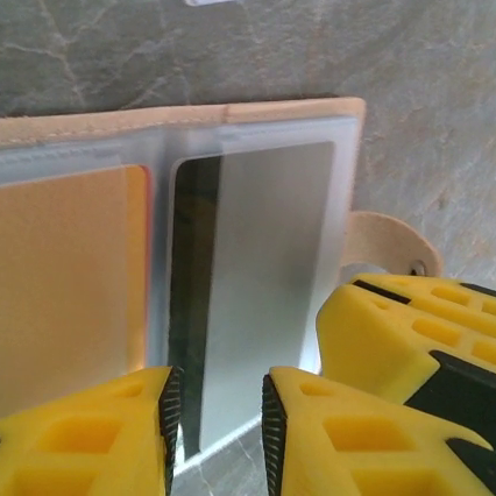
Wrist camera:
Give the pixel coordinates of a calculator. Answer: No calculator in view
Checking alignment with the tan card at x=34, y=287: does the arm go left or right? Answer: left
